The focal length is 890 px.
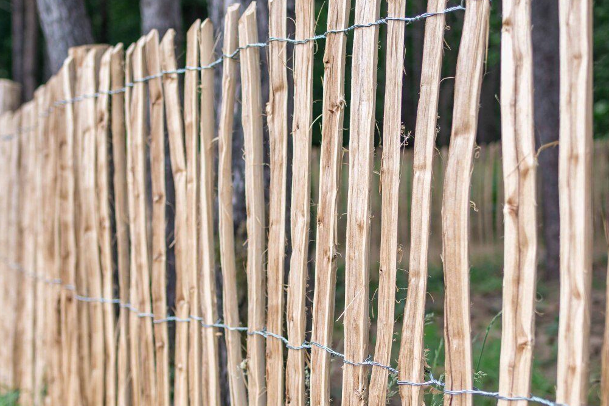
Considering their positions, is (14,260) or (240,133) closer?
(240,133)

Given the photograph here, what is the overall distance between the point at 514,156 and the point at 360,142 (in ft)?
1.57

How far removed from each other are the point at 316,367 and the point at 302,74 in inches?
28.8

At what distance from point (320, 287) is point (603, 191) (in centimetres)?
1189

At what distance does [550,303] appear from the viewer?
27.3 ft

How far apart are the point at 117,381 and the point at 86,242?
0.62 metres

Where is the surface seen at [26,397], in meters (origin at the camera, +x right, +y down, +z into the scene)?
(-1.52, 1.06, 4.79)

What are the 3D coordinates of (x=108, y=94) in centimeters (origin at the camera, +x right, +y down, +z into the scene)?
(-76, -42, 348)

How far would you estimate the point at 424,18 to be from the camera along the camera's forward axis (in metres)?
1.91

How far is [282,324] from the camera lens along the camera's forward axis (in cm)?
249

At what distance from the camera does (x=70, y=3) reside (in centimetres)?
617

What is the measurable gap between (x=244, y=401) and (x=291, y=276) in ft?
1.82

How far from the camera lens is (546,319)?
7687 mm

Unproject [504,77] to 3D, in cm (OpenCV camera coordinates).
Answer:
(38, -24, 173)

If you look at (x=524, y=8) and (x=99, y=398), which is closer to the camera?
(x=524, y=8)

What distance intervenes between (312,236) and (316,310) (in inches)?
78.5

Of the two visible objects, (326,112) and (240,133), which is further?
(240,133)

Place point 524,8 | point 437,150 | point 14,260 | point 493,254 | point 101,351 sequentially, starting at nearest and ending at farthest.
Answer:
1. point 524,8
2. point 437,150
3. point 101,351
4. point 14,260
5. point 493,254

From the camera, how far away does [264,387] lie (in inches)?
101

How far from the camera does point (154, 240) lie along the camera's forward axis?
3.08 m

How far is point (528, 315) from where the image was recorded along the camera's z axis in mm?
1691

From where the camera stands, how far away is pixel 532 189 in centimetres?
169

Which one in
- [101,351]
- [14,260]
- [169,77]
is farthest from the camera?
[14,260]
